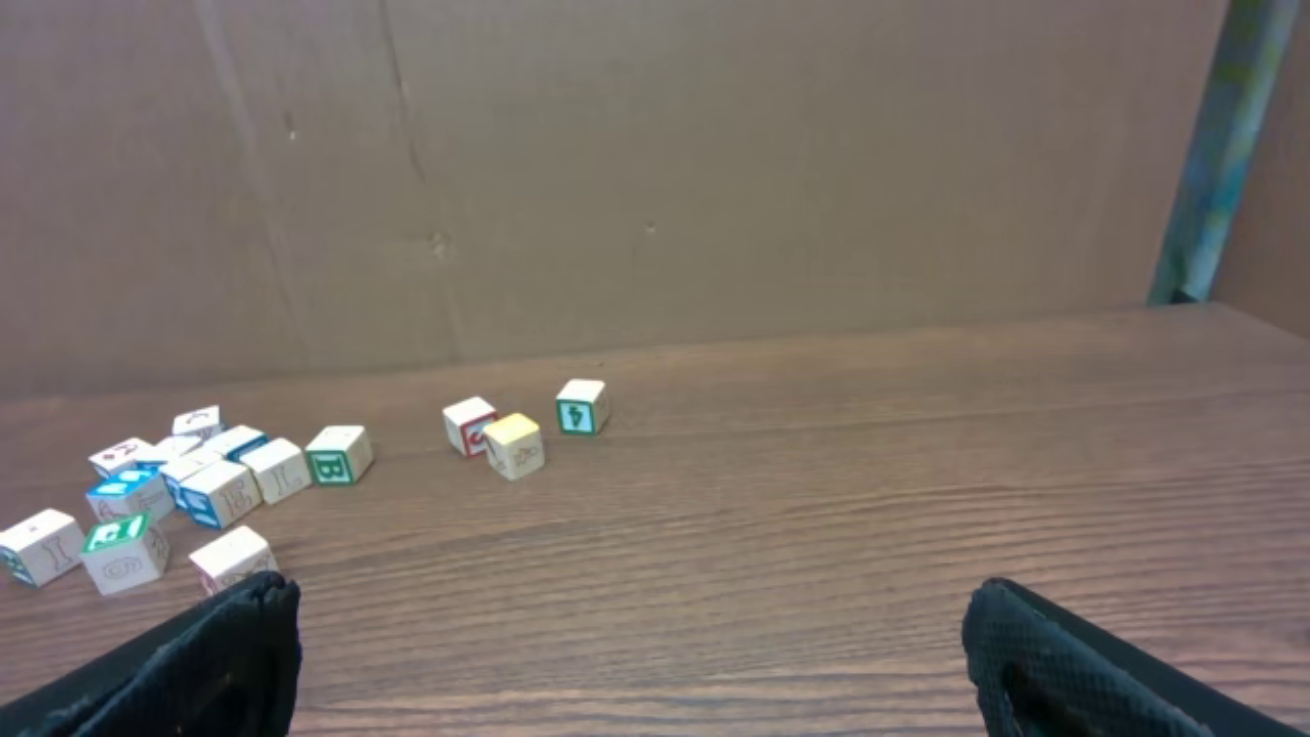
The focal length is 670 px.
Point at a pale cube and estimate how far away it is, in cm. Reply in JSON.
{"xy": [516, 451], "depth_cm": 45.0}
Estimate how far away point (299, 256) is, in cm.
59.3
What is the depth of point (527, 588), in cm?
36.1
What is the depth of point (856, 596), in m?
0.336
